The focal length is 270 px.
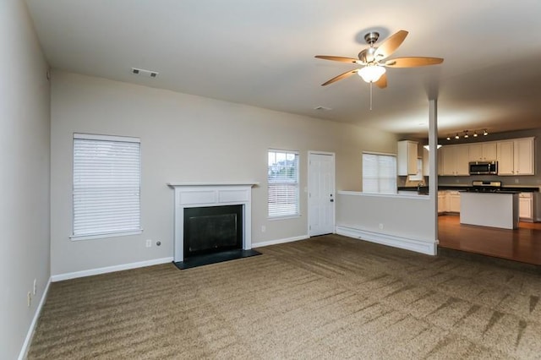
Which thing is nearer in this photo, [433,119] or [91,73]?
[91,73]

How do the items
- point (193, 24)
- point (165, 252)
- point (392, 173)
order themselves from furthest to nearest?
point (392, 173)
point (165, 252)
point (193, 24)

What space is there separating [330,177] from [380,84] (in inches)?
150

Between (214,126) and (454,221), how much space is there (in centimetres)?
718

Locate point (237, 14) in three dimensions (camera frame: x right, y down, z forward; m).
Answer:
(-0.30, -1.49, 2.46)

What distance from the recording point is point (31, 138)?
2566mm

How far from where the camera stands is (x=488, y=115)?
20.1ft

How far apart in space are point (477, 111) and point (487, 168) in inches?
145

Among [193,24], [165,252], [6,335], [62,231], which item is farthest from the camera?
[165,252]

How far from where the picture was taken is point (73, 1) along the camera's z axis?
2299 millimetres

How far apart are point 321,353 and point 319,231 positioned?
4465 millimetres

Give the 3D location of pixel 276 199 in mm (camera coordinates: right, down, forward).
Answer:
(136, 428, 5871)

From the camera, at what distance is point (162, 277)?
381 centimetres

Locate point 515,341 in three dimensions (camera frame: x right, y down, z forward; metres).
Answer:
(2.06, 1.36, 2.30)

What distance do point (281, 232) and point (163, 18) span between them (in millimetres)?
4470

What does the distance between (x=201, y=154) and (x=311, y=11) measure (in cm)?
312

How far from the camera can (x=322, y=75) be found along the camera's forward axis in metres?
3.89

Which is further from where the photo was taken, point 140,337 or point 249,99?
point 249,99

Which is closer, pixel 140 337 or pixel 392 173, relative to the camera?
pixel 140 337

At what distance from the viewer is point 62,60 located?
339 cm

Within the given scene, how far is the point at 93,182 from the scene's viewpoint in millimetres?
3932

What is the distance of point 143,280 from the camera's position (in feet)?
12.1

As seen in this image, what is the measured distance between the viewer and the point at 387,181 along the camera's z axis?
27.4ft
